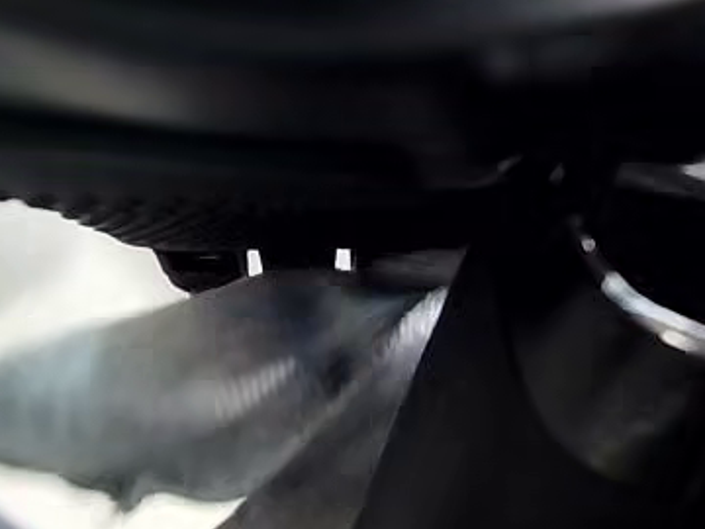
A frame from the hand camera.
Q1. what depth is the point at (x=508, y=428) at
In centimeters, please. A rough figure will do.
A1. about 7 centimetres

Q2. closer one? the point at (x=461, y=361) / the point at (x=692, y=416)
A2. the point at (x=692, y=416)

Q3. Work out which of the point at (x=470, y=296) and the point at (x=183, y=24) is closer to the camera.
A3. the point at (x=183, y=24)

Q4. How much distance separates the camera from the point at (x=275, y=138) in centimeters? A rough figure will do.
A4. about 6 centimetres

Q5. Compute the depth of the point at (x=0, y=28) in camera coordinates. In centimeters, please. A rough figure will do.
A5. about 6 centimetres

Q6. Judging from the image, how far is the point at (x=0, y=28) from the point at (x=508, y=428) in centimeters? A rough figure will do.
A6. about 7 centimetres

